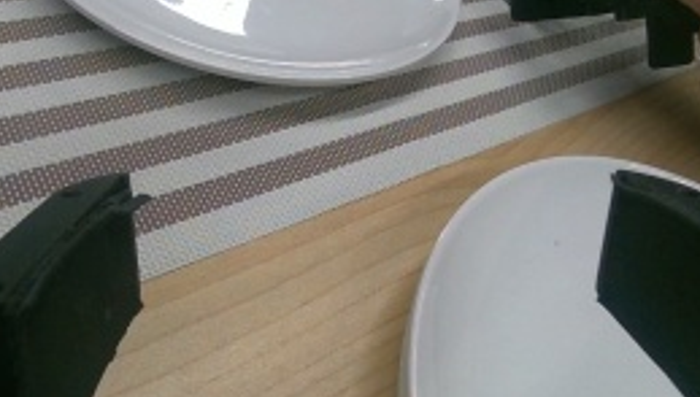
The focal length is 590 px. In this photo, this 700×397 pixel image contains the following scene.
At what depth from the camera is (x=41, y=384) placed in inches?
2.61

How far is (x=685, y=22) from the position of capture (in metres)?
0.253

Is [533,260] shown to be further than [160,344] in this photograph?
Yes

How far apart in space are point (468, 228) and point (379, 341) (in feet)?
0.144

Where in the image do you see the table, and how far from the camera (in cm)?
(274,320), 17.0 cm

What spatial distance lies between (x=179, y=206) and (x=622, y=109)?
22.7 cm

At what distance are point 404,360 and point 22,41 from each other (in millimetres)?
167

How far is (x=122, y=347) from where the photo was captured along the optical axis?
0.150 metres

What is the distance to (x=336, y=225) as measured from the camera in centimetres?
19.7

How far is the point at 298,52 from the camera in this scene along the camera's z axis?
23.4cm

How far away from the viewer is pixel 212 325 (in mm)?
162

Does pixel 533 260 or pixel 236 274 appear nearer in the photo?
pixel 236 274

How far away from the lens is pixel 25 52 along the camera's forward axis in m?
0.194

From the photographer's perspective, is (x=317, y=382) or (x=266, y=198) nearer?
(x=317, y=382)

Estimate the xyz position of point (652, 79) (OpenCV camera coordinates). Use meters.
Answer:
(0.164, -0.065, 0.327)

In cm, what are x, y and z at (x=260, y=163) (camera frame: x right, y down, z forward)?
(-3.1, -1.2, 20.1)

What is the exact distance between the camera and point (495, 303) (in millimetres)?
183
